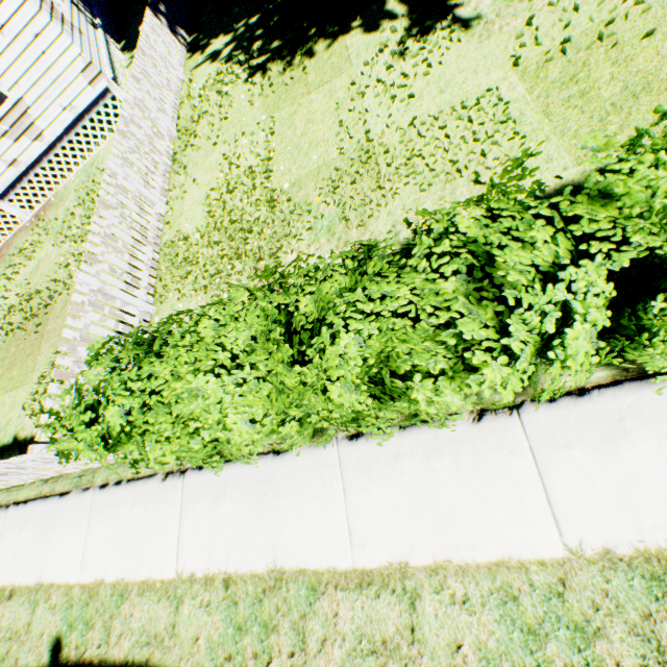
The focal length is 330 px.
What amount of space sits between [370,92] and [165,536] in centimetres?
726

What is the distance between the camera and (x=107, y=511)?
4.68m

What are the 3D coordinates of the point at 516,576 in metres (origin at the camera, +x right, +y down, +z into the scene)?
(1.42, 1.89, 2.59)

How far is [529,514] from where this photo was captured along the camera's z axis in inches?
106

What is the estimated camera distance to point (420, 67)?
5.30 m

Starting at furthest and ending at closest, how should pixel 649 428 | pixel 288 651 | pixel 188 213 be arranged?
pixel 188 213 → pixel 288 651 → pixel 649 428

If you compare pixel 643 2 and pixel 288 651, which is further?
pixel 643 2

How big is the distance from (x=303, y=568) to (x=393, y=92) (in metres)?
6.66

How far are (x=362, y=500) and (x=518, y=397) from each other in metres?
1.77

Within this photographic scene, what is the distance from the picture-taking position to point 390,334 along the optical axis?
195 cm

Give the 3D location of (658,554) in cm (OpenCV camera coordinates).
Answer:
(226, 154, 232)

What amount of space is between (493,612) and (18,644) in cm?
619

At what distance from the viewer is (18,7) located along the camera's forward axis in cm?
756

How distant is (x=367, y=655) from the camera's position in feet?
9.27

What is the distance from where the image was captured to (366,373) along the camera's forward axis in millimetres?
1904

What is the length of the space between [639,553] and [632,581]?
19 cm

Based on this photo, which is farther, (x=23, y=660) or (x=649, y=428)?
(x=23, y=660)

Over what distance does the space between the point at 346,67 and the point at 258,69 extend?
2.67 m

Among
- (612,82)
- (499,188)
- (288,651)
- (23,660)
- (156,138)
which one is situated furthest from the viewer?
(156,138)

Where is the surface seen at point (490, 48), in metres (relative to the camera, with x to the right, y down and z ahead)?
(2.26, -4.10, 4.80)

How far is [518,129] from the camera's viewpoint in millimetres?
4121

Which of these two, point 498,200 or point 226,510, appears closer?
point 498,200

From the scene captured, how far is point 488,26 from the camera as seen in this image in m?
4.97
